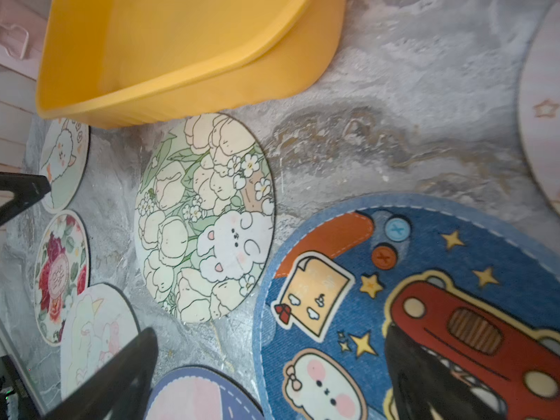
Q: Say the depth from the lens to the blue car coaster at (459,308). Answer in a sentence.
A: The estimated depth of the blue car coaster at (459,308) from the camera is 0.124 meters.
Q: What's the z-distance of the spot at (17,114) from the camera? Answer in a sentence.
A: In camera coordinates, the spot at (17,114) has a depth of 0.481 meters.
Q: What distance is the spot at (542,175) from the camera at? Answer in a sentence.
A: Along the camera's viewing axis, the spot at (542,175) is 0.115 meters out.
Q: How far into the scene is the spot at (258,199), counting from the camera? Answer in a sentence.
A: The spot at (258,199) sits 0.190 meters from the camera.
